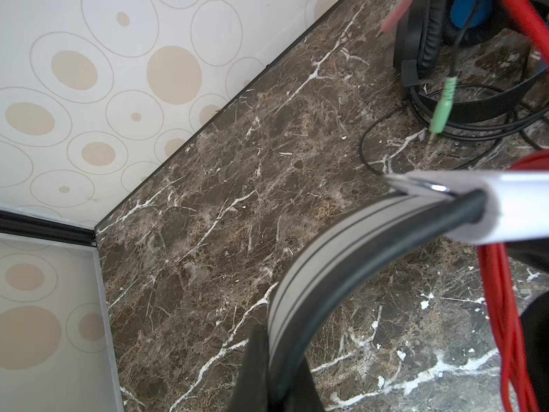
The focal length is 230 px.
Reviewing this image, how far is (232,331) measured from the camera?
1.198 feet

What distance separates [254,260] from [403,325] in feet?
0.732

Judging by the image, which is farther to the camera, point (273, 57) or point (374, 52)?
point (273, 57)

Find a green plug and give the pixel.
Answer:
(443,103)

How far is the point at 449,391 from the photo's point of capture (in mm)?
254

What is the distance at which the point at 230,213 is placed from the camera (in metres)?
0.430

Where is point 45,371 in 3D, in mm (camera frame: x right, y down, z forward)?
(-397, 268, 398)

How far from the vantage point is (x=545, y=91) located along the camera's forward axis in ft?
0.988

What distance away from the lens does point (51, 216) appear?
52.5 centimetres

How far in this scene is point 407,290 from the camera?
0.294 meters

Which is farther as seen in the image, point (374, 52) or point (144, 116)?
point (144, 116)

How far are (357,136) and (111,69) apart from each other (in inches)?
17.06

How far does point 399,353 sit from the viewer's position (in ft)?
0.916

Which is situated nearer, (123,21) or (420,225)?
(420,225)

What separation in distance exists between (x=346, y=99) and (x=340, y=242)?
39.8 cm

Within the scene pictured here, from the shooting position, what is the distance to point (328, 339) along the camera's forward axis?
31.2cm

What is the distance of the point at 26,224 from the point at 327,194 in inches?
24.32

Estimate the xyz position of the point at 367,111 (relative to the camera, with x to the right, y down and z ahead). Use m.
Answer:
(0.154, -0.146, 0.384)
